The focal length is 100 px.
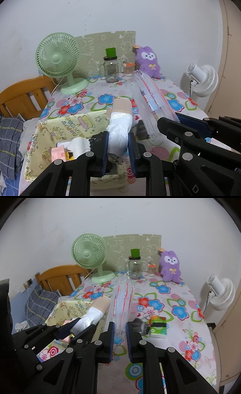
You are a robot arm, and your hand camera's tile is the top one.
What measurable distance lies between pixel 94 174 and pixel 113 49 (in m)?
0.529

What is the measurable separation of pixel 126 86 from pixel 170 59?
0.464m

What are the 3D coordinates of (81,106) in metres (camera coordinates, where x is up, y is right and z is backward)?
(-0.033, -0.161, -0.414)

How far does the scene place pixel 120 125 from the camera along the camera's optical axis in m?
0.121

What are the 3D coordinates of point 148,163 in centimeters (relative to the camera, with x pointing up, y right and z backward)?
(-4.9, 2.2, -6.6)

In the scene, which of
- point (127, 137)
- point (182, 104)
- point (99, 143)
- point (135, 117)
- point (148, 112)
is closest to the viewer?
point (99, 143)

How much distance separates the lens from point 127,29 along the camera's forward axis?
55.0 centimetres

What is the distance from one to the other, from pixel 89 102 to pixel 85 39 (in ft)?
1.296

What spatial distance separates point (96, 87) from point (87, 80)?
0.417 ft

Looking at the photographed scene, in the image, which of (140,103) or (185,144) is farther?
(140,103)

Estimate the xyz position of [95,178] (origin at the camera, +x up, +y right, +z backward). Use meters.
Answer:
(-0.110, -0.034, -0.110)

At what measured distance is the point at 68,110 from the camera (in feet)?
1.298

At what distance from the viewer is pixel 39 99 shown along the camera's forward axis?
0.624 metres

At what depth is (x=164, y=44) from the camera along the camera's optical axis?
0.634 m

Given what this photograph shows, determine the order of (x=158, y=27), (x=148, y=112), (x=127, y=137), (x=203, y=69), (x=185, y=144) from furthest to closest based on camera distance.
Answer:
(x=203, y=69), (x=158, y=27), (x=148, y=112), (x=127, y=137), (x=185, y=144)

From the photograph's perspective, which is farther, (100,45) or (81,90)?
(100,45)

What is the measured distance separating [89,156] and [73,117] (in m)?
0.175

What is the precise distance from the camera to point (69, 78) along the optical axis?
1.720 ft

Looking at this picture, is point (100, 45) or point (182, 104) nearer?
point (182, 104)

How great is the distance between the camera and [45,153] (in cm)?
17.8

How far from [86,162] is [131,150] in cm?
4.3

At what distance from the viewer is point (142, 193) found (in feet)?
0.488

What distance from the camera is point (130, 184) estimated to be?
16.9 cm
